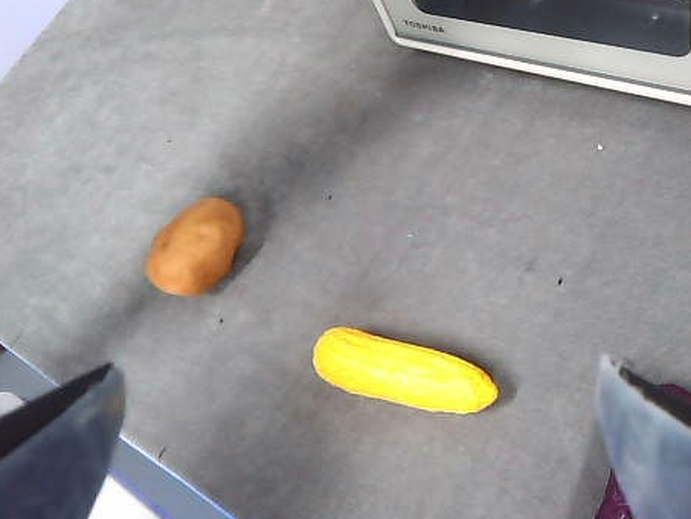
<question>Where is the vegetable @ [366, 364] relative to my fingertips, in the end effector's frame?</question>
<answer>left 0.2 cm; down 17.3 cm; forward 29.3 cm</answer>
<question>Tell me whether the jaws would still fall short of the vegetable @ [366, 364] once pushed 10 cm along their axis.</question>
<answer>yes</answer>
